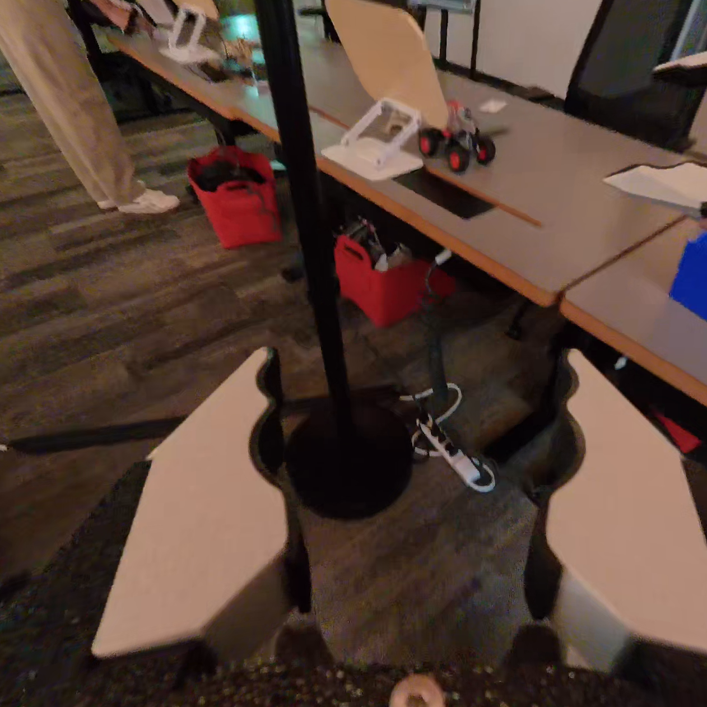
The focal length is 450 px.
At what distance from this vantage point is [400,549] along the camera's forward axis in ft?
3.830

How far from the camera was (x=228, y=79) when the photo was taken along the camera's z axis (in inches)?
69.76

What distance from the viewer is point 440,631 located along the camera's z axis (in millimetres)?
1010

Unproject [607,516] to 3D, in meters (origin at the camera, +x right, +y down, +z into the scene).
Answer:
(0.044, 0.028, 0.069)

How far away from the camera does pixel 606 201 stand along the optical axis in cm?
97.5

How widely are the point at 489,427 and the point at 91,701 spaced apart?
1481 millimetres

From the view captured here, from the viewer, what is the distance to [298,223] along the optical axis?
837 mm

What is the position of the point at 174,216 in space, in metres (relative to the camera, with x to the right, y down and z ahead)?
(-0.888, -0.690, 2.602)

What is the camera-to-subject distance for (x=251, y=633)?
66 millimetres

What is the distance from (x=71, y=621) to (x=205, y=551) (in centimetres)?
1.8

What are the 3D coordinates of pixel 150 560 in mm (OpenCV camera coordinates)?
(-30, 33, 73)

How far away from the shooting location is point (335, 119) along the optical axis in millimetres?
1387

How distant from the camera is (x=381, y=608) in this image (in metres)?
1.066

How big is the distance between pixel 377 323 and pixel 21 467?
1.224 metres

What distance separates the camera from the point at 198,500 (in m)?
0.083
